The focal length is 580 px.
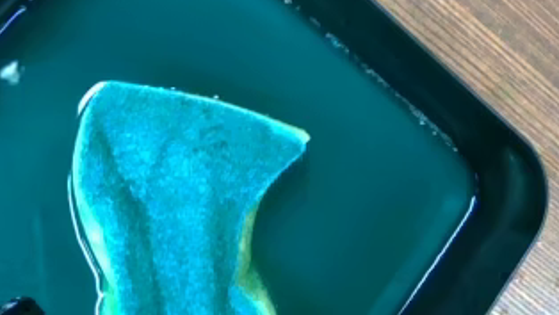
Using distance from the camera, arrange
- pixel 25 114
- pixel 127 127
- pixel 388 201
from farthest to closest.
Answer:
pixel 388 201, pixel 25 114, pixel 127 127

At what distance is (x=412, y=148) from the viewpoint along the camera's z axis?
0.222 m

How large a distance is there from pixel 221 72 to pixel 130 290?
80 mm

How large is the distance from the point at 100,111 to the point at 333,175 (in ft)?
0.286

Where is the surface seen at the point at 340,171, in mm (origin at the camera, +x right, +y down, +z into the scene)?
(24, 5, 217)

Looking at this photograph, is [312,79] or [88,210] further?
[312,79]

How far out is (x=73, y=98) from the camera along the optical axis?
19.9 cm

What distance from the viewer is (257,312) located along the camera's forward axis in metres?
0.183

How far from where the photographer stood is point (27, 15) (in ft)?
0.641

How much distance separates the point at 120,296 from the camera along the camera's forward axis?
175 millimetres

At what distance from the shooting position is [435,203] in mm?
225

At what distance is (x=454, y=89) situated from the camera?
19.4cm

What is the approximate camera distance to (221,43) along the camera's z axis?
20.8 centimetres

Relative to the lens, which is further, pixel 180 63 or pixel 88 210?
pixel 180 63

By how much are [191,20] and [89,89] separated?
4.2cm

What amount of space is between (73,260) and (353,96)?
11.2 cm

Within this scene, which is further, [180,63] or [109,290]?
[180,63]

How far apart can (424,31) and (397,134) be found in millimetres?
46

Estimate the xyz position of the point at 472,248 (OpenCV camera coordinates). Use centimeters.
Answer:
(7.3, 3.4, 21.5)

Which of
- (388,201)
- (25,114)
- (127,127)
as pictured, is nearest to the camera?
(127,127)

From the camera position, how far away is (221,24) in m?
0.207

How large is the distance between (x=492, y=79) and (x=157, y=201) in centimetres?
14.7

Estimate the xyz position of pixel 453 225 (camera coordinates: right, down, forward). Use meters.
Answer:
(0.069, 0.027, 0.226)
